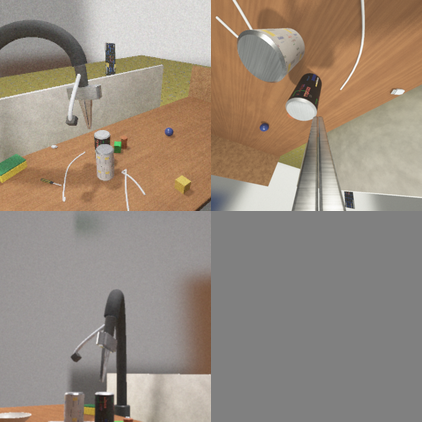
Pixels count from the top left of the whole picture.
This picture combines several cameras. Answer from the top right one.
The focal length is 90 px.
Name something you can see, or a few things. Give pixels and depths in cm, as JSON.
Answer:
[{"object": "plug", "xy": [397, 91], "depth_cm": 23.6}, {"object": "ball", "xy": [264, 126], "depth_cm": 43.3}, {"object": "can", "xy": [305, 98], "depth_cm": 15.8}]

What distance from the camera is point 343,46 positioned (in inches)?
7.53

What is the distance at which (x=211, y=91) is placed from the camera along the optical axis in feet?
1.160

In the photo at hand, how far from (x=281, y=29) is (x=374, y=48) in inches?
7.45

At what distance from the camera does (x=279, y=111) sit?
14.82 inches

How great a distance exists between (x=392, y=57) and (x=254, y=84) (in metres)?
0.398

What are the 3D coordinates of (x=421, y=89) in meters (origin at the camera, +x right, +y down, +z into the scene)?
(0.560, -0.085, 0.456)

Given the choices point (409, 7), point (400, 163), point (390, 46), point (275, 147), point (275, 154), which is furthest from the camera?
point (275, 154)

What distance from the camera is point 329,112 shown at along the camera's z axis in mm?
339

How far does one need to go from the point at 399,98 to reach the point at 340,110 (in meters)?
0.462

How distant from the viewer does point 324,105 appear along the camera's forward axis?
31.9 centimetres

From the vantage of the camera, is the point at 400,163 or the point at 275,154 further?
the point at 275,154

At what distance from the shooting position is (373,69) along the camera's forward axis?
215mm

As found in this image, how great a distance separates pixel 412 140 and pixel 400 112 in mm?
156

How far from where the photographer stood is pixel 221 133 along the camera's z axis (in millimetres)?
654

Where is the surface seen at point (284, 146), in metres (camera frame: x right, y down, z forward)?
(-0.241, 0.310, 0.655)

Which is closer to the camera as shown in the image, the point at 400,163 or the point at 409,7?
the point at 409,7

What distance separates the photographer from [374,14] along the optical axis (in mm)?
154
